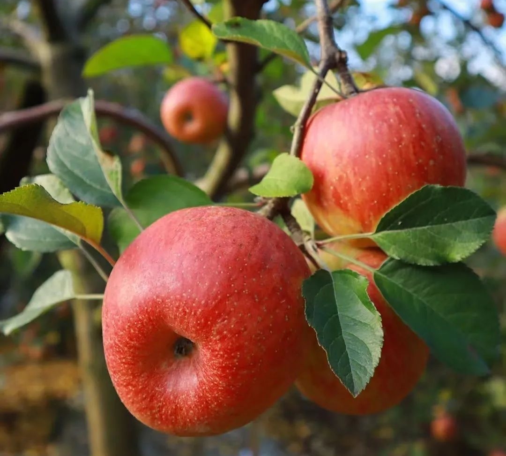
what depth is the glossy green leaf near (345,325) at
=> Around 25.8 centimetres.
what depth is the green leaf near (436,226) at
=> Around 28.1 centimetres.
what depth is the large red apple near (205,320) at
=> Around 24.9 centimetres.
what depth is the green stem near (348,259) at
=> Around 29.0 centimetres.
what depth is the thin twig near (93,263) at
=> Around 30.6 centimetres.
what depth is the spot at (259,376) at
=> Around 24.9 centimetres.
